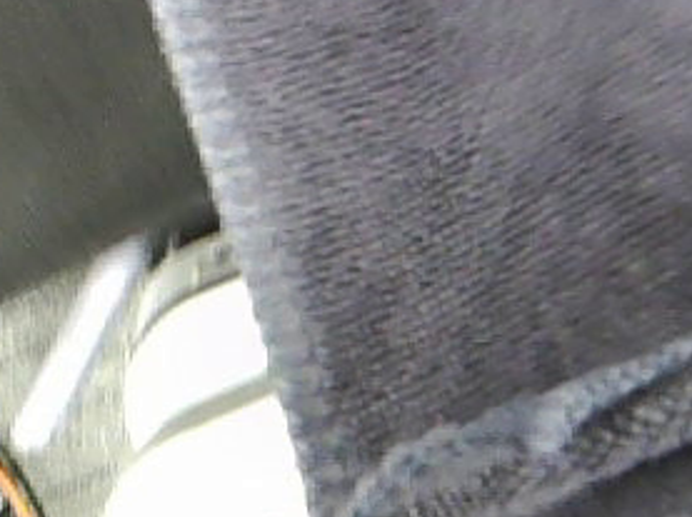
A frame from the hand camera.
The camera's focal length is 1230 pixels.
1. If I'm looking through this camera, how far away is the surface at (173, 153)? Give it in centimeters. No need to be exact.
I'd say 27 centimeters.
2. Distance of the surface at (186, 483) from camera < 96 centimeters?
Yep.
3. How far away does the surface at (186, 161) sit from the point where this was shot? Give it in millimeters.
Maybe 270 millimeters.
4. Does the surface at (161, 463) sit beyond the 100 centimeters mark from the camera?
Nope.
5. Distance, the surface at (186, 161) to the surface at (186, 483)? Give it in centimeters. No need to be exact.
Around 23 centimeters, point to point.
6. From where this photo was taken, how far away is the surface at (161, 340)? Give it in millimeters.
Maybe 654 millimeters.
